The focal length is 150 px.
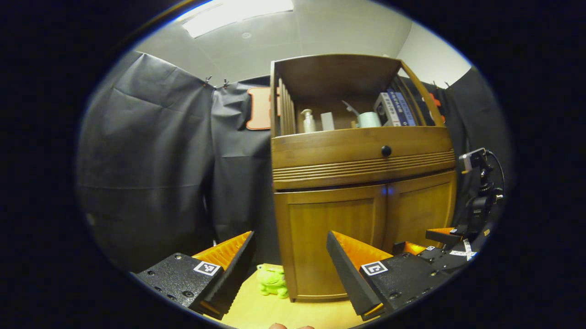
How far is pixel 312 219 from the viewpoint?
0.309 metres

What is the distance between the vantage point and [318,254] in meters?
0.299

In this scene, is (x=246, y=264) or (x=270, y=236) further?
(x=270, y=236)

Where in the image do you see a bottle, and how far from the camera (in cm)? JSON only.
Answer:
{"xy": [308, 121], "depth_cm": 59.5}

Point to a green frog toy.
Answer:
(273, 281)

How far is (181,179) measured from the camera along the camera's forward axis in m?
0.435

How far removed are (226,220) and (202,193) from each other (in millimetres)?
177

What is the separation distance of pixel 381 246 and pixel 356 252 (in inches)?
11.51

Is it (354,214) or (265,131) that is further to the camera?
(265,131)

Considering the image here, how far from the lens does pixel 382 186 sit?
284mm

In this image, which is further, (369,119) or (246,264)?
(369,119)

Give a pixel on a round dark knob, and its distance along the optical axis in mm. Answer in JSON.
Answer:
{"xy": [386, 151], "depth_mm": 280}

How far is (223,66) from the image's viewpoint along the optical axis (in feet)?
4.042

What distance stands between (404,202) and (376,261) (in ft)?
0.927

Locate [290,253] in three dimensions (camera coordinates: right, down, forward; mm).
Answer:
(-6, 251, 310)

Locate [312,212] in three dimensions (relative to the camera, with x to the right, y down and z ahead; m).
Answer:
(0.045, 0.117, 0.311)

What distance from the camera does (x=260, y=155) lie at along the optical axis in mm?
704

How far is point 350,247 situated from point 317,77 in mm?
735

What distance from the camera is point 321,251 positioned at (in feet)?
0.977

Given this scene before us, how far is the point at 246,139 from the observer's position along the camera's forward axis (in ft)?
2.337
